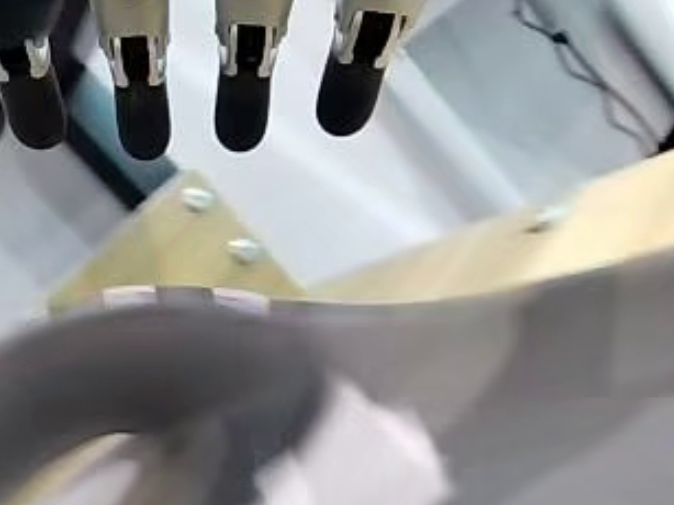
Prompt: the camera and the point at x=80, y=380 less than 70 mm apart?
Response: no

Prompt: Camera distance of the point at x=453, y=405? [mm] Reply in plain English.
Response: Relative to the camera, the point at x=453, y=405 sits at a depth of 167 mm.

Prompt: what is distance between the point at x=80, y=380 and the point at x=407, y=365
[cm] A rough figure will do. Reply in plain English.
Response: Measured point to point, the point at x=80, y=380 and the point at x=407, y=365 are 8 cm apart.

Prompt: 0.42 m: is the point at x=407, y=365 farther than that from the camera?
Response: no

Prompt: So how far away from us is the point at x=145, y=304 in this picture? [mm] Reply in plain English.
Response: The point at x=145, y=304 sits 164 mm from the camera.

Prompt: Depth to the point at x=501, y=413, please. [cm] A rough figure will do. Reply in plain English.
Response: In camera coordinates, the point at x=501, y=413 has a depth of 17 cm.

